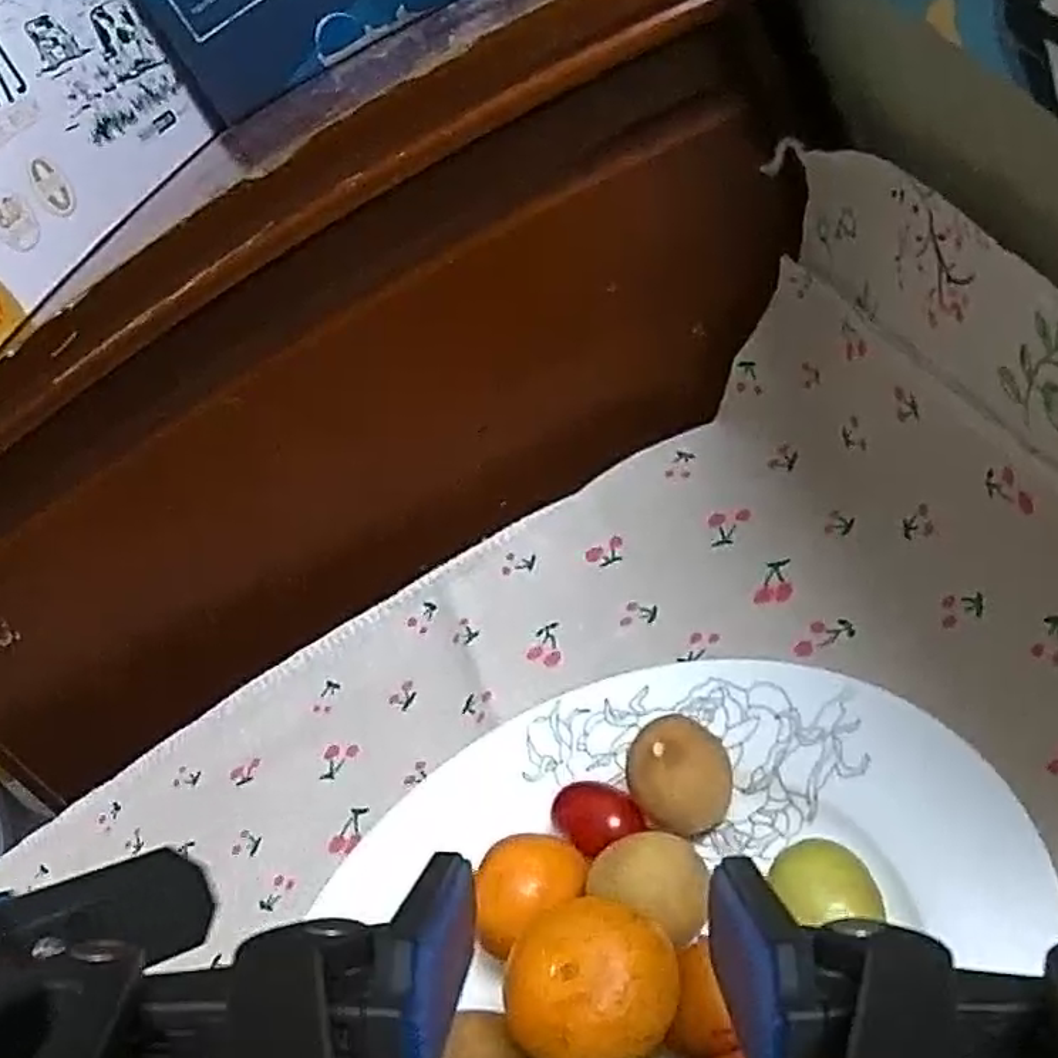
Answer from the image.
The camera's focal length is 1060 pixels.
the cloth near column 940, row 492 distance from the tan round fruit near column 680, row 768: 112 mm
the tan round fruit near column 680, row 768_width: 25 mm
